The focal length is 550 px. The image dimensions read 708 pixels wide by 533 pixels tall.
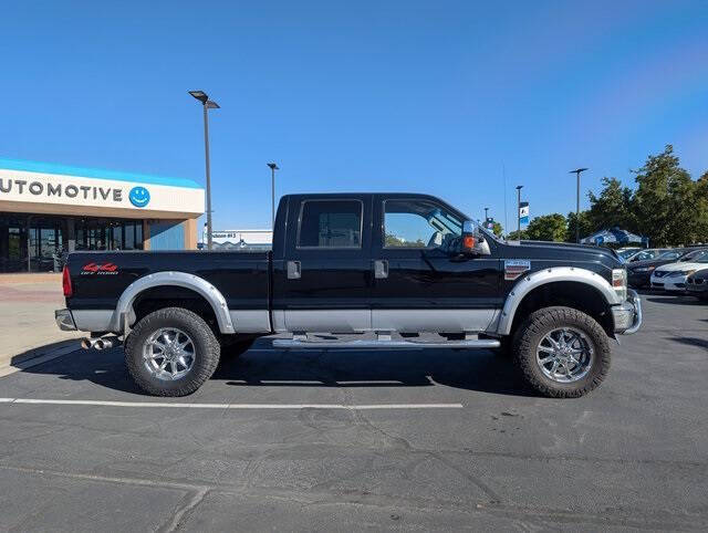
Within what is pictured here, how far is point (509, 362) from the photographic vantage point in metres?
7.38

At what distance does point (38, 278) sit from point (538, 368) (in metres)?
25.5

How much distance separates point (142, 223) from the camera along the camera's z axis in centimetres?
2964

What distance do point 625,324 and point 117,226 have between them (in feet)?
94.4

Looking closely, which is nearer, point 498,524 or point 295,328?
point 498,524

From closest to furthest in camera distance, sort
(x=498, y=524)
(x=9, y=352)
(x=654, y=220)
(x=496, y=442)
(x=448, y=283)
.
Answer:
1. (x=498, y=524)
2. (x=496, y=442)
3. (x=448, y=283)
4. (x=9, y=352)
5. (x=654, y=220)

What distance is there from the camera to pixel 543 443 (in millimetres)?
4418

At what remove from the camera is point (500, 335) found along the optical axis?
5.89 metres

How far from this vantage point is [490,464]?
4020 millimetres

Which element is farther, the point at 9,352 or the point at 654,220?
the point at 654,220

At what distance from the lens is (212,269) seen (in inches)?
231

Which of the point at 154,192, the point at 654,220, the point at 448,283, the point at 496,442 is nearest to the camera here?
the point at 496,442

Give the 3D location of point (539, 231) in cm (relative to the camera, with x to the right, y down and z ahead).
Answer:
(2268, -426, 6688)

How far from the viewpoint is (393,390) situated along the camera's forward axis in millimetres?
6055

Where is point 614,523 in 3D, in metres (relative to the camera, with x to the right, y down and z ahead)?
(1.51, 1.49, 3.17)

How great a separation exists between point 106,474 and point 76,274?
109 inches

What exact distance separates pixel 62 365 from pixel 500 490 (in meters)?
6.50

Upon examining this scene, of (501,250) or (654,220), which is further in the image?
(654,220)

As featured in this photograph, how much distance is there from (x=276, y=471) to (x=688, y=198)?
126 ft

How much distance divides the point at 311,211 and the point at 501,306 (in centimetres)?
228

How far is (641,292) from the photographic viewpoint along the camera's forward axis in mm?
19047

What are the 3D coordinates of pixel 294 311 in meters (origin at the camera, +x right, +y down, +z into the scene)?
(-0.64, 0.48, 5.87)

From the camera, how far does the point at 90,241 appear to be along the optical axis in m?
29.3
